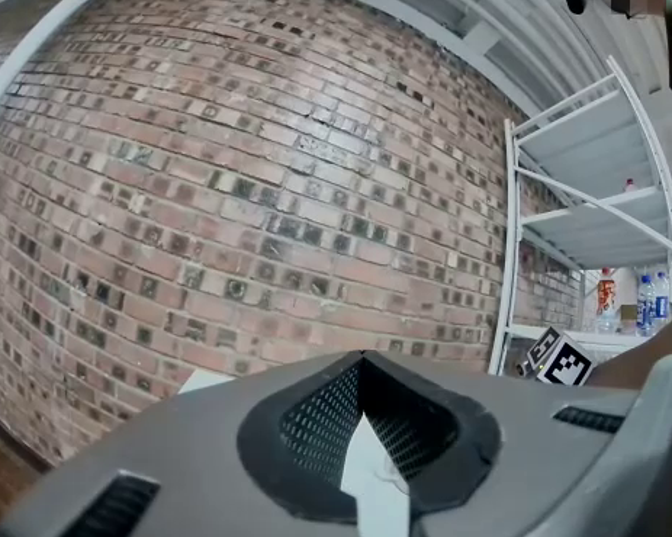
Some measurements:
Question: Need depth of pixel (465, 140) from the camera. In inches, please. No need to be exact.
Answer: 28 inches

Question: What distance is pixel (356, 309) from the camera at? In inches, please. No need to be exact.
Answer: 23 inches

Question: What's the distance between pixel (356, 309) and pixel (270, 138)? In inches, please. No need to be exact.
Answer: 21 inches

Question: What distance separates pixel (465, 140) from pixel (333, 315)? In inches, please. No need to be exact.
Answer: 34 inches

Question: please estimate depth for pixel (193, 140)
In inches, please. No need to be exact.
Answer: 19 inches

